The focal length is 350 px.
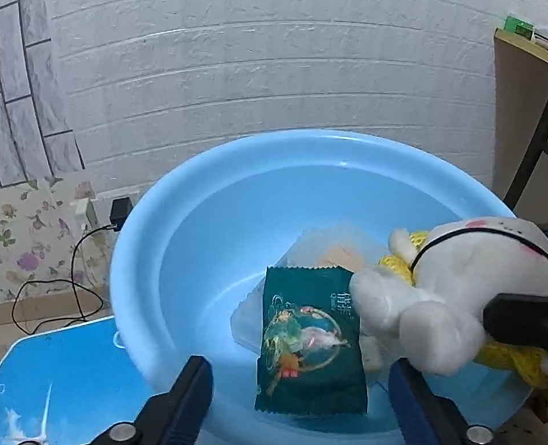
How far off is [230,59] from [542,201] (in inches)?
45.51

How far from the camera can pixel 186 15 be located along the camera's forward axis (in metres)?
0.513

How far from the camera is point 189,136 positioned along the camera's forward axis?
0.666 m

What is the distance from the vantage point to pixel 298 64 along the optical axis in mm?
613

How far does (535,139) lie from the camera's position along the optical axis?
691 millimetres

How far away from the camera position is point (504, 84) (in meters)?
0.691

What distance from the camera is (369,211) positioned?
0.289m

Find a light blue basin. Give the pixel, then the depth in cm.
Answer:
(159, 254), 20.6 cm

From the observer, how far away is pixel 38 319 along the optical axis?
0.852 meters

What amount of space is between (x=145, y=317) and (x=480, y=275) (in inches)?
5.58

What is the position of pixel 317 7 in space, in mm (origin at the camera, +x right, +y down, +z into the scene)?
(69, -389, 544)

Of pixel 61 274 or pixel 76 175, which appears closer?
pixel 76 175

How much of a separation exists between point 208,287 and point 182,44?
47.9cm

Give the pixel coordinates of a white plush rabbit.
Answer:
(439, 290)

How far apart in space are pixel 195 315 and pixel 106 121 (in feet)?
1.731

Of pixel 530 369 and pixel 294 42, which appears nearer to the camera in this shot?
pixel 530 369

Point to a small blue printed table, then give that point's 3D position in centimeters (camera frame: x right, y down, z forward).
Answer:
(67, 403), at (-15.1, 12.3, 19.7)

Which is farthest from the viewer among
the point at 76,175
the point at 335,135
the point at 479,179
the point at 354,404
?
the point at 479,179

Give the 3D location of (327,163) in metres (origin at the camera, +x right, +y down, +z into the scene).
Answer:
(0.043, -0.049, 0.289)

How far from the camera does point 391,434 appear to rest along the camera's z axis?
103 mm

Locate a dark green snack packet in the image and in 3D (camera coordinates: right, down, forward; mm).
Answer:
(312, 343), at (18, 56, 156)
